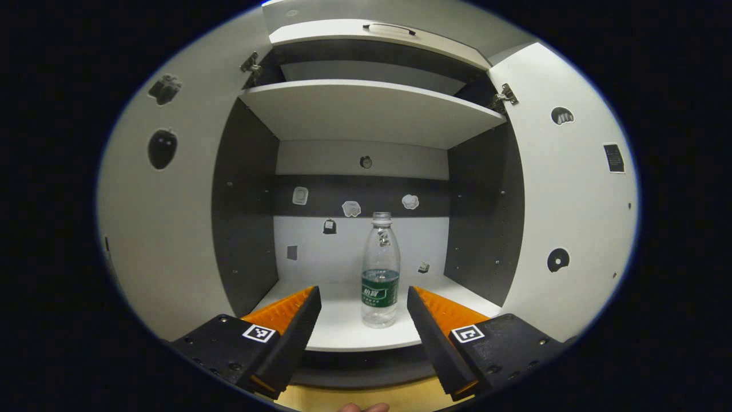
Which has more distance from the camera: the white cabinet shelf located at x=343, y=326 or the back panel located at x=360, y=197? The back panel.
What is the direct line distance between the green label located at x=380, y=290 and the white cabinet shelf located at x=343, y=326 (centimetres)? 11.9 cm.
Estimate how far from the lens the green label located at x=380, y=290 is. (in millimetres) 244 mm.
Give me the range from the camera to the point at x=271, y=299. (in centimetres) 32.5 cm.
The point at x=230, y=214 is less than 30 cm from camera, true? Yes.
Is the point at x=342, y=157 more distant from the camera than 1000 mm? No.
